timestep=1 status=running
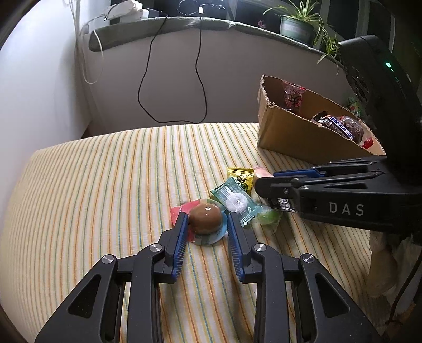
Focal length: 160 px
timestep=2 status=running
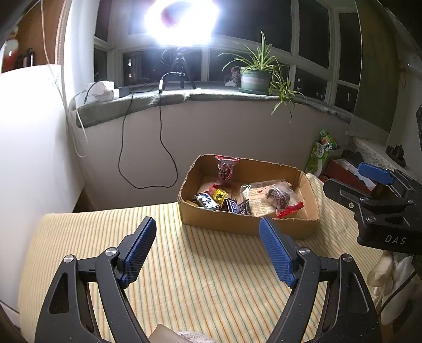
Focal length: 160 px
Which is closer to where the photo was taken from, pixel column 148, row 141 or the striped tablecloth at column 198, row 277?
striped tablecloth at column 198, row 277

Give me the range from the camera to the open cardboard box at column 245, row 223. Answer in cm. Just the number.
24.9

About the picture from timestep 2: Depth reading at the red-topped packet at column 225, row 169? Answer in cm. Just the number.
35.4

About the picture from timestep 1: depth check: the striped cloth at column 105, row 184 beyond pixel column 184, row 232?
yes

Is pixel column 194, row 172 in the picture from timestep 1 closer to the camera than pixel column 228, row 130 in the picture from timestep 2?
yes

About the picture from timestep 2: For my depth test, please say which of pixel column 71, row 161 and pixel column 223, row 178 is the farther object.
pixel column 71, row 161

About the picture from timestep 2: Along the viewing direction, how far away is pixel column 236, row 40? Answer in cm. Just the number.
95.1

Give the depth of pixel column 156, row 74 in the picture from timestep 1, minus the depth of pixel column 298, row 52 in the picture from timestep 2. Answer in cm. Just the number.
-68.1

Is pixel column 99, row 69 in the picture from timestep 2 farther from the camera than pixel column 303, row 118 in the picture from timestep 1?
yes

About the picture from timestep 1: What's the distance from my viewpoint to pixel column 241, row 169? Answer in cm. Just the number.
16.3

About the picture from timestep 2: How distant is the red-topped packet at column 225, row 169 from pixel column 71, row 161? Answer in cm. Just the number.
56.3

